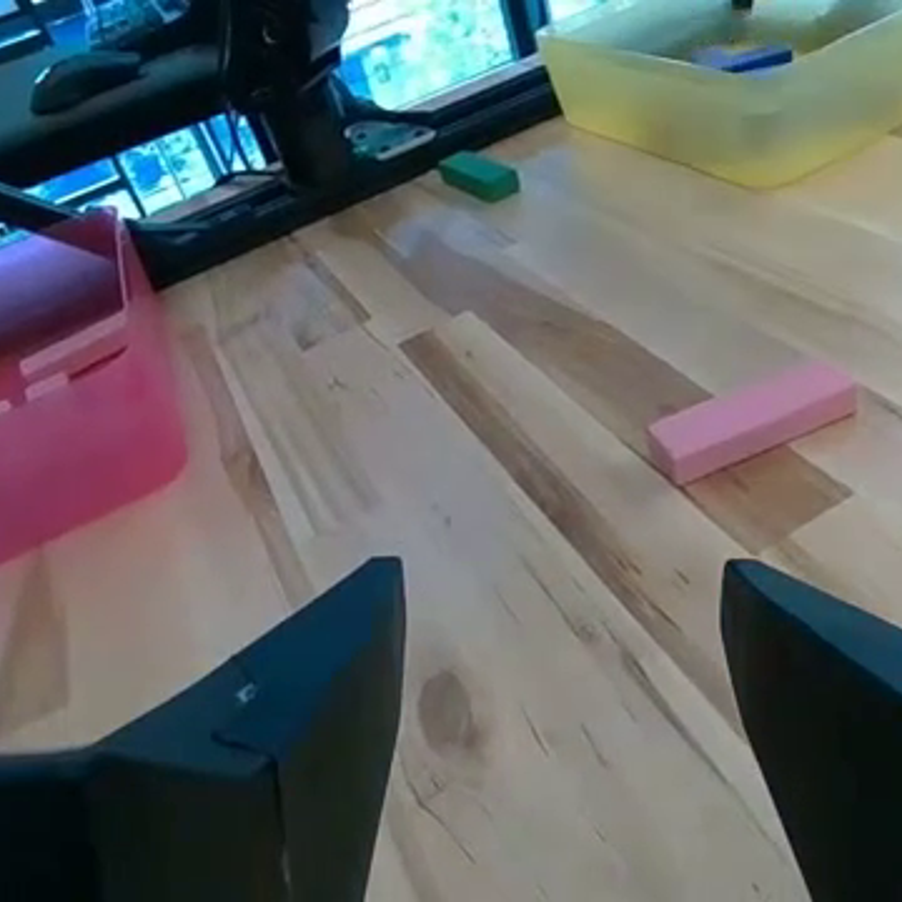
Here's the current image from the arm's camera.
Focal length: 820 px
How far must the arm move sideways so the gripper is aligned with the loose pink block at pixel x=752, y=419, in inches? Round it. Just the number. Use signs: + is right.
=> +3
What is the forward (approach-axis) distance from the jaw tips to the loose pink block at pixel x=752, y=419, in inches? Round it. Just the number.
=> 7
